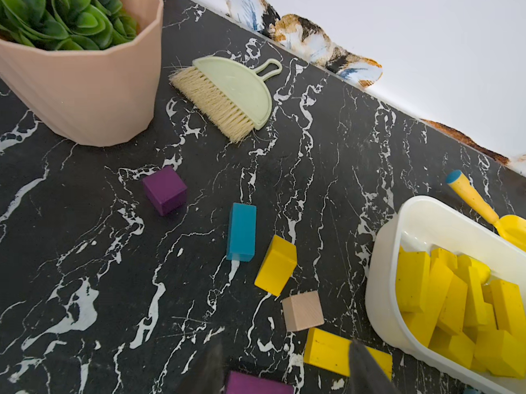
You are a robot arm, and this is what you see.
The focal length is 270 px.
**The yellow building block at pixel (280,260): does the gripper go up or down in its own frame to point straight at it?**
down

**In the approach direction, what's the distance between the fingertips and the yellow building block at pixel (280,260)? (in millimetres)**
155 millimetres

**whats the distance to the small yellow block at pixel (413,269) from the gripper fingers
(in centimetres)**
23.4 centimetres

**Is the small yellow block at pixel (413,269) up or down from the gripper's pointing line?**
down

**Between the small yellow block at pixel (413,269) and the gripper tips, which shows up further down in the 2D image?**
the gripper tips

